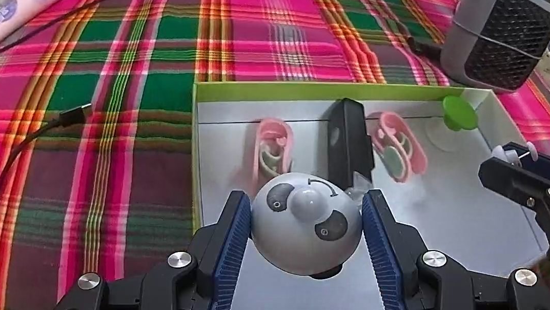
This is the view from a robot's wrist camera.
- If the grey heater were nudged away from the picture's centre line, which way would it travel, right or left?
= right
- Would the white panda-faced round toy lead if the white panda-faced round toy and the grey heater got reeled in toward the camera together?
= yes
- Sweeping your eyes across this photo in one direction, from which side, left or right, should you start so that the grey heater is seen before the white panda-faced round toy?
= right
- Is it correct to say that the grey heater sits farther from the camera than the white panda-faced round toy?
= yes
